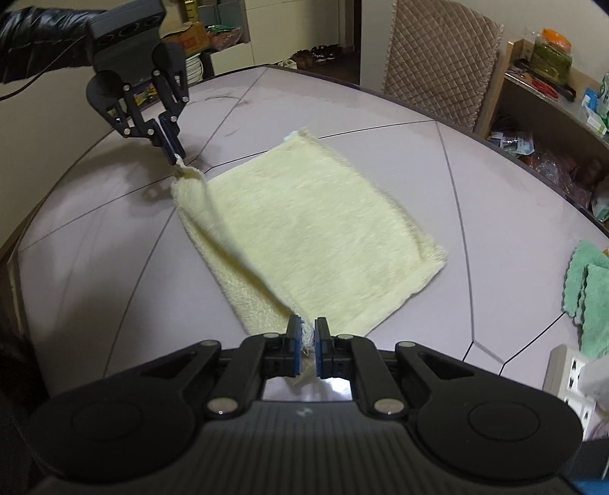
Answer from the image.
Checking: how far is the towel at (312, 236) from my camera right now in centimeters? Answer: about 29.2 centimeters
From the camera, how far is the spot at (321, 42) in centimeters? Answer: about 223.8 centimeters
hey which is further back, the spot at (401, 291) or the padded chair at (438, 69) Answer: the padded chair at (438, 69)
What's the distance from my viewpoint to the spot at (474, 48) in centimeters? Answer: about 64.2 centimeters
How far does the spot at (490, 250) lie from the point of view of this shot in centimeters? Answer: about 27.4 centimeters
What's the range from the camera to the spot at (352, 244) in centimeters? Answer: about 28.7 centimeters
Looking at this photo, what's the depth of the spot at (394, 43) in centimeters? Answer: about 82.3 centimeters
